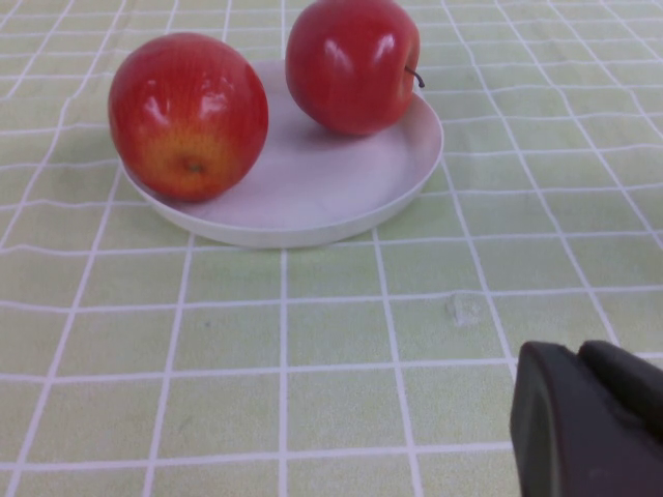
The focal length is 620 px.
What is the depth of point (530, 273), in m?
0.311
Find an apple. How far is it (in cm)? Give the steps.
Position in the image: (190, 113)
Opposite edges: (131, 170), (243, 58)
Size in pixels = sqrt((243 - 131)^2 + (170 - 58)^2) = 158 px
Actual size ≈ 8.1 cm
Depth = focal length * actual size / size in pixels = 620 * 8.1 / 158 = 31.8 cm
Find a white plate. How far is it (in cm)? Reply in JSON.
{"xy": [318, 186], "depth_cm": 36.2}
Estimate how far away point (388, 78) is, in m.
0.339
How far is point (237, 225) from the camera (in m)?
0.338
